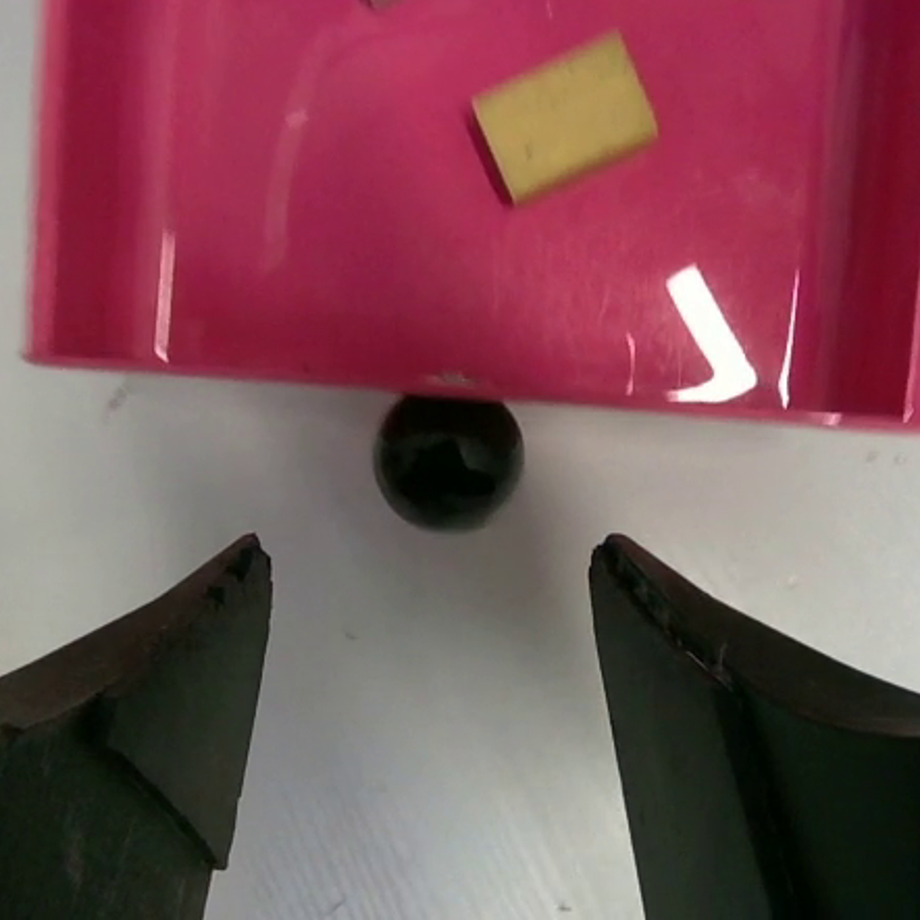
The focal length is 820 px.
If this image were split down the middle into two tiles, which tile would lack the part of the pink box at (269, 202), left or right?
Right

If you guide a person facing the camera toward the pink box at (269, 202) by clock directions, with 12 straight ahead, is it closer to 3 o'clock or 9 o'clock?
3 o'clock

